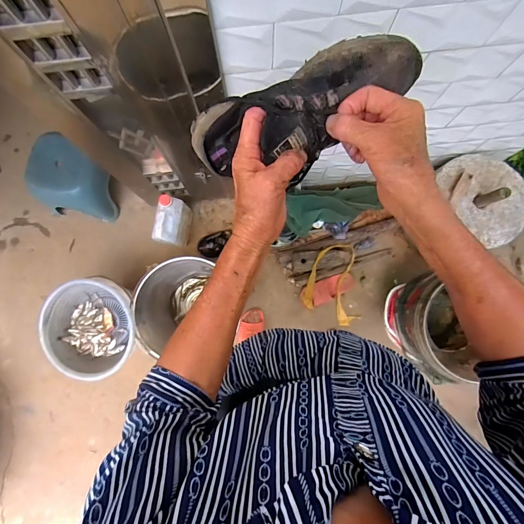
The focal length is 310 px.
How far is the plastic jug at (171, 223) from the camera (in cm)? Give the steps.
Edges: (177, 198), (168, 244)
Actual span across the view ~ 16.9 cm
Span in the image = sqrt((177 - 168)**2 + (244 - 198)**2) = 47 px
Depth = focal length * actual span / span in the image = 310 * 16.9 / 47 = 111.5 cm
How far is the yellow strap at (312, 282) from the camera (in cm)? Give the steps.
Edges: (340, 244), (340, 326)
Actual span across the view ~ 31.8 cm
Span in the image = 326 - 244 = 82 px
Depth = focal length * actual span / span in the image = 310 * 31.8 / 82 = 120.2 cm
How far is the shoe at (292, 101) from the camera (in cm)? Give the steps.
Edges: (207, 168), (422, 58)
Actual span across the view ~ 23.1 cm
Span in the image = sqrt((422 - 207)**2 + (168 - 58)**2) = 242 px
Depth = focal length * actual span / span in the image = 310 * 23.1 / 242 = 29.6 cm
